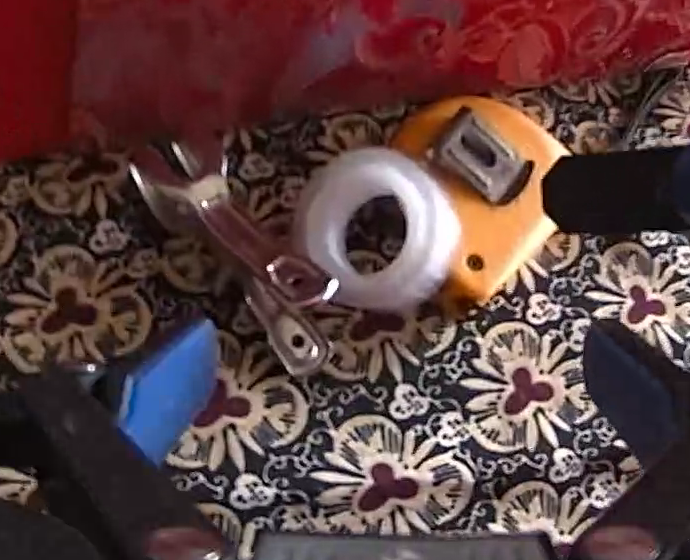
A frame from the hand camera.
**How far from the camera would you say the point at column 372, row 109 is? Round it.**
24 cm

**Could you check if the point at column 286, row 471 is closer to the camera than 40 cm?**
Yep

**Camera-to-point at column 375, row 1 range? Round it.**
19 cm

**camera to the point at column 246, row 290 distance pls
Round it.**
20 cm

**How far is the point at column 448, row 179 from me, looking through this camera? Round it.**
21 cm

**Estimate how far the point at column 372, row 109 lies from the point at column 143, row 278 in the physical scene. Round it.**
9 cm

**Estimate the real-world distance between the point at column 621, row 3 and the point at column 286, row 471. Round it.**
18 cm

